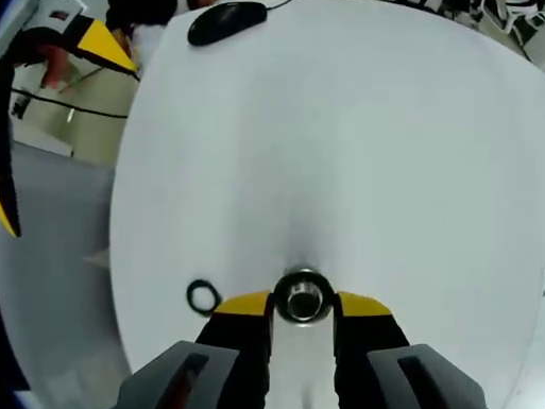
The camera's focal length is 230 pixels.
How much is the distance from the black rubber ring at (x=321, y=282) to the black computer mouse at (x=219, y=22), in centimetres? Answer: about 29.9cm
